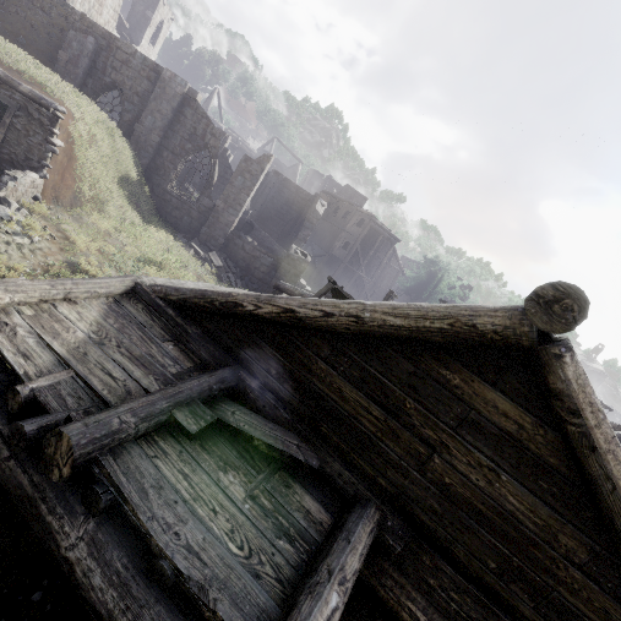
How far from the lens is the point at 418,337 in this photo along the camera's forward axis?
403cm

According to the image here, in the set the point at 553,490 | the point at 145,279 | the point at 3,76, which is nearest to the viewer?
the point at 553,490

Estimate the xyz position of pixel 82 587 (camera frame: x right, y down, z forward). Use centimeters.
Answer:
(-168, 203, 273)

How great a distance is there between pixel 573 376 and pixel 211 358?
390 cm

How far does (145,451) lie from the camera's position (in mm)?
3483

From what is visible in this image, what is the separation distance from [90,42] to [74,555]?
2350cm

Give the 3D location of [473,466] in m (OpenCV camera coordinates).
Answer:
(1.61, 1.55, 3.99)

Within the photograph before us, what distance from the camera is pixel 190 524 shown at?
309cm

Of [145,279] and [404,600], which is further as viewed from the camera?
[145,279]

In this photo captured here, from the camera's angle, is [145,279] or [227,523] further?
[145,279]

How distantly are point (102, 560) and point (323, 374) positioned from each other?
2734 mm

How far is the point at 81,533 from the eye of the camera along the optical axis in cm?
288

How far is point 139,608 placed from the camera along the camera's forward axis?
2.67 metres

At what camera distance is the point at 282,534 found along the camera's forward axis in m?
3.53

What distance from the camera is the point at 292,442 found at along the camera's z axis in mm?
4306

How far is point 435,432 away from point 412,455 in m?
0.36

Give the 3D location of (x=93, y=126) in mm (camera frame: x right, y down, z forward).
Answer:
(-8089, -6830, 14183)

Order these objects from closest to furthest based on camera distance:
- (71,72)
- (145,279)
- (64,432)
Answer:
(64,432) < (145,279) < (71,72)

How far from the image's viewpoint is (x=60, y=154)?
12.7 metres

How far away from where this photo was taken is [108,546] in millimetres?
2869

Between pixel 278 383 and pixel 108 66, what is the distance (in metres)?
21.7

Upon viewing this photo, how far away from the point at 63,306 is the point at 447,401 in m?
4.55

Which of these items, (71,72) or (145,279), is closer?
(145,279)
